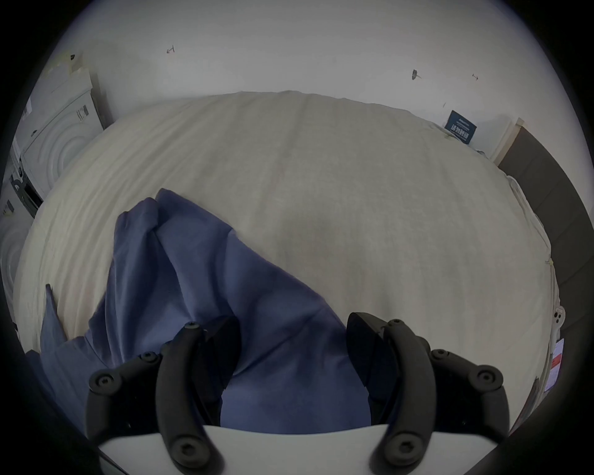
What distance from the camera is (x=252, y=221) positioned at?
0.145m

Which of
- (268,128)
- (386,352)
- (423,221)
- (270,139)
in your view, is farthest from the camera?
(268,128)

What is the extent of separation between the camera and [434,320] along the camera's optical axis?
107 millimetres

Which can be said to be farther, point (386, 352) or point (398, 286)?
point (398, 286)

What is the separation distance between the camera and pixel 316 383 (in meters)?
0.088

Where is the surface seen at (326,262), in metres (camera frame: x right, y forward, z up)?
(0.022, 0.131, -0.018)

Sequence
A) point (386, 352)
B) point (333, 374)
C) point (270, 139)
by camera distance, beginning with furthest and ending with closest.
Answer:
point (270, 139) > point (333, 374) > point (386, 352)

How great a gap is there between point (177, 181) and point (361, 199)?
0.680ft

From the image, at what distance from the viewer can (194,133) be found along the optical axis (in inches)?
9.48

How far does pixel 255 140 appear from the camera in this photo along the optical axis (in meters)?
0.222

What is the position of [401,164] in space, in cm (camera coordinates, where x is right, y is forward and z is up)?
(15.7, 22.0, 11.1)

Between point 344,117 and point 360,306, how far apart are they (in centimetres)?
36.9

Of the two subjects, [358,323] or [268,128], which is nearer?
[358,323]

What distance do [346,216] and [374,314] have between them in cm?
8.8

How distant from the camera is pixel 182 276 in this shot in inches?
4.38

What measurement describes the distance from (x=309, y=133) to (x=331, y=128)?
0.051m

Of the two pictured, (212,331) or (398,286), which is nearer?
(212,331)

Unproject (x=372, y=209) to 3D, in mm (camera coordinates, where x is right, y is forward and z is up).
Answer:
(75, 163, 28)

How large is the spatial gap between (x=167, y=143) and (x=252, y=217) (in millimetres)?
251

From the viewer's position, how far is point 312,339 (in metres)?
0.107

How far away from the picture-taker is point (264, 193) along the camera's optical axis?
0.164 metres

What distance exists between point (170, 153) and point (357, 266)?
293 mm

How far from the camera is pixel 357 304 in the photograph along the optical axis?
115 millimetres
